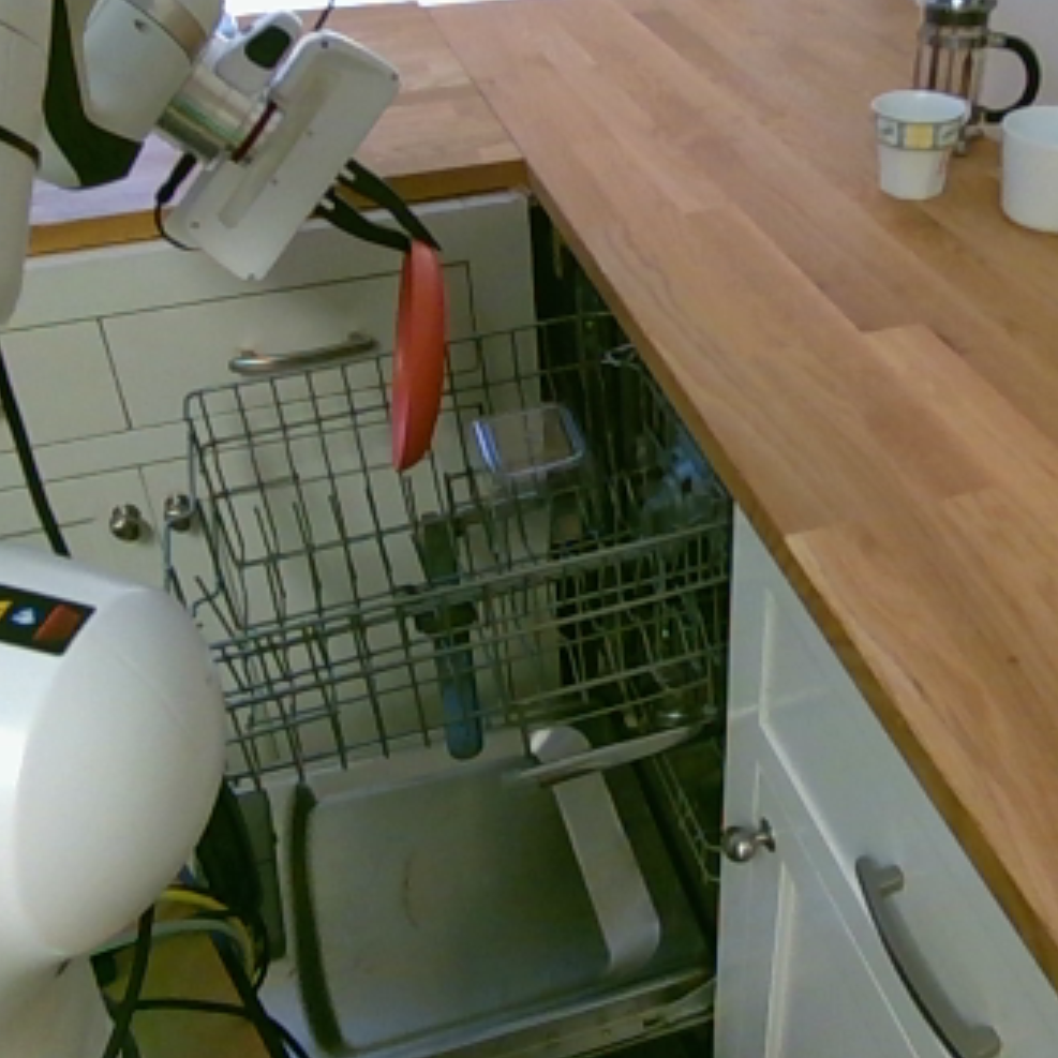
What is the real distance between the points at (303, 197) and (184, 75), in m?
0.15
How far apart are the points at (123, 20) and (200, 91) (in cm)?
11.3
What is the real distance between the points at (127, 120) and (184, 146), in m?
0.13
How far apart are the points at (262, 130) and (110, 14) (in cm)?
16.0
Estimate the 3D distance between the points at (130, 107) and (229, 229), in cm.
17.3
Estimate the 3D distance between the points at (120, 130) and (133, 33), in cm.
5.9
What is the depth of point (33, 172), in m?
0.78
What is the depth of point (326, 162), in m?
0.95
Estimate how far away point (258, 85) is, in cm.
89.7
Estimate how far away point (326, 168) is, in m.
0.95
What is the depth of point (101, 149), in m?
0.77
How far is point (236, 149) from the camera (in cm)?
92.0
